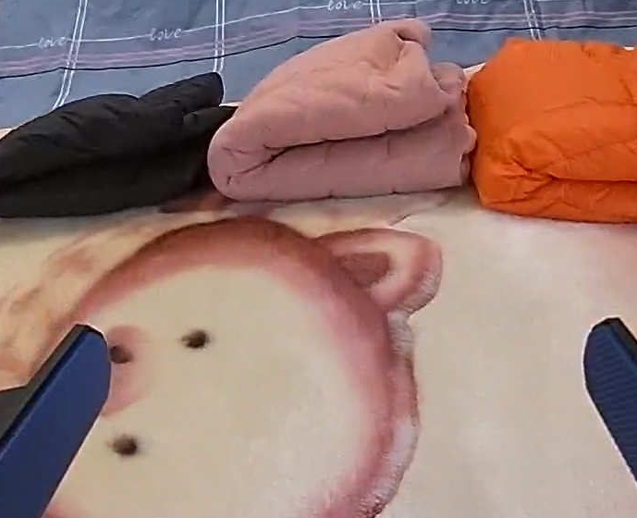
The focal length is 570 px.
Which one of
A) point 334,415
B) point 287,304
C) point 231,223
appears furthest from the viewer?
point 231,223

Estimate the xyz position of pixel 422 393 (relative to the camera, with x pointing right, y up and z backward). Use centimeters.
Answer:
(5.8, -7.9, -32.0)

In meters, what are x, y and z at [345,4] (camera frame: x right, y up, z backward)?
(0.048, 0.486, -1.018)

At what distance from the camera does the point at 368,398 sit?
1.061ft

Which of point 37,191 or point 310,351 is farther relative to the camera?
point 37,191

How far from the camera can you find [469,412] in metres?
0.305

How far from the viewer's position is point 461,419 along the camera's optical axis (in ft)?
0.989

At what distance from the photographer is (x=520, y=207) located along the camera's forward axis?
1.408 ft

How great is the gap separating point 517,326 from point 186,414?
209mm

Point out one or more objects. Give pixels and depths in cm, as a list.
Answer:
- orange puffer jacket (600, 135): 39.5 cm
- fleece blanket (545, 488): 25.7 cm
- black jacket (100, 154): 47.9 cm
- pink quilted coat (351, 118): 44.8 cm

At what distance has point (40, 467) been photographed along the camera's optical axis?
0.286ft

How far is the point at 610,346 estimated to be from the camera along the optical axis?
104 mm

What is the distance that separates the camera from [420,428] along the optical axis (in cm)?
30.2

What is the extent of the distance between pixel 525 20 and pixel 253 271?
2.796 feet

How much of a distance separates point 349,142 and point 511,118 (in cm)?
13.9

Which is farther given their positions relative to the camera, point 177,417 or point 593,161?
point 593,161

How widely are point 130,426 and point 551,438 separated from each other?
23.8 centimetres

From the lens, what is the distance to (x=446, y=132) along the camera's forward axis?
0.458m
